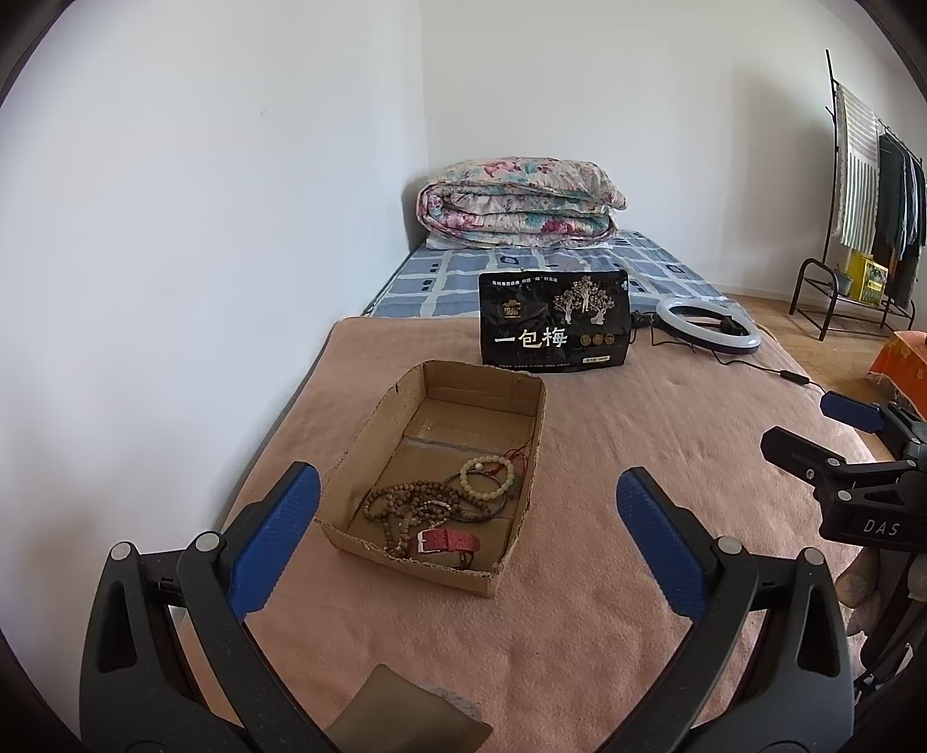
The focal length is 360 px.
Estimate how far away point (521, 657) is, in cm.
21.2
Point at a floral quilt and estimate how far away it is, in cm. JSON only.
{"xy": [522, 202], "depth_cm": 113.8}
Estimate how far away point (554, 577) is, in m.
0.273
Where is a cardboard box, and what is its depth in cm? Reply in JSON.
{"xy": [445, 414], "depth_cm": 46.1}
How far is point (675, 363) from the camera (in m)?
0.547
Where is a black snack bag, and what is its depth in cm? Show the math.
Position in the image: (545, 320)
Edges: (554, 272), (555, 371)
Size in the image = √((555 - 554)² + (371 - 272)²) = 99 px
True size ≈ 15.1 cm
Depth = focal length × true size / size in the image = 360 × 15.1 / 99 = 54.9 cm
